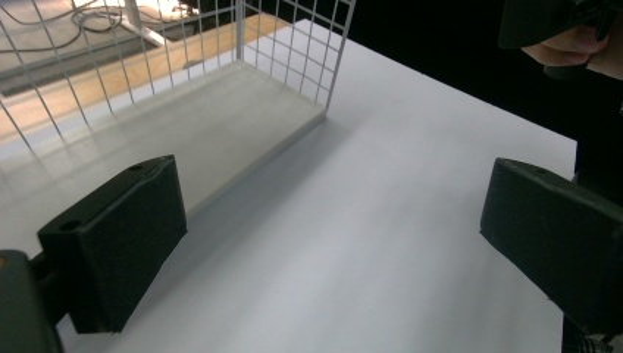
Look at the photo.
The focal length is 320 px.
3D distance between pixel column 393, row 280 and pixel column 49, row 156 - 13 inches
distance camera to pixel column 393, row 280 - 11 inches
pixel column 69, row 127/pixel column 351, row 296 closer to camera - pixel column 351, row 296
pixel column 68, row 130 range from camera - 12 inches
pixel column 278, row 249 camera range - 11 inches
pixel column 199, row 203 depth - 11 inches
